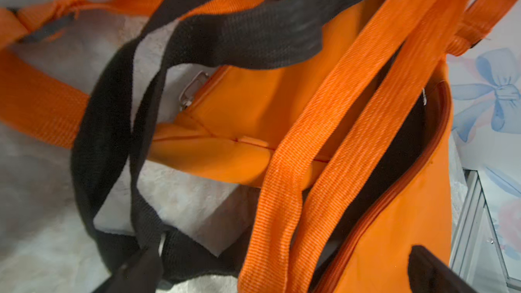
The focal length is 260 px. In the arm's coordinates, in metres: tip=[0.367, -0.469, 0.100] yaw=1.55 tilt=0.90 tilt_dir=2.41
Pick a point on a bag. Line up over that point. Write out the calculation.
Bag: at (323, 127)
Where the gripper would land: (200, 216)
Gap right in the image ≈ 0.041 m
Gap up in the image ≈ 0.047 m
Image right, in the arm's axes = (cos(yaw), sin(yaw)) = (cos(1.55), sin(1.55)) = (0.021, 1.000)
Image up, in the arm's axes = (-sin(yaw), cos(yaw)) = (-1.000, 0.021)
Move = gap right × image right + gap up × image up = 0.041 × (0.021, 1.000) + 0.047 × (-1.000, 0.021) = (-0.046, 0.042) m
Target = tip + move = (0.367, -0.469) + (-0.046, 0.042) = (0.321, -0.427) m
Distance to move = √((-0.046)² + 0.042²) = 0.062 m
Lined up before the move (within 0.02 m)? 0.062 ≥ 0.02, so no
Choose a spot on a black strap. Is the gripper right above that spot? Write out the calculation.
Black strap: at (271, 35)
Where the gripper would land: (200, 216)
Gap right in the image ≈ -0.007 m, ignoring height (the point only appears right of the landing spot because of the viewpoint)
Gap up in the image ≈ 0.078 m
Image right, in the arm's axes = (cos(yaw), sin(yaw)) = (cos(1.55), sin(1.55)) = (0.021, 1.000)
Image up, in the arm's axes = (-sin(yaw), cos(yaw)) = (-1.000, 0.021)
Move = gap right × image right + gap up × image up = -0.007 × (0.021, 1.000) + 0.078 × (-1.000, 0.021) = (-0.078, -0.005) m
Target = tip + move = (0.367, -0.469) + (-0.078, -0.005) = (0.289, -0.474) m
Distance to move = √((-0.078)² + (-0.005)²) = 0.078 m
Lined up (within 0.02 m)? 0.078 ≥ 0.02, so no
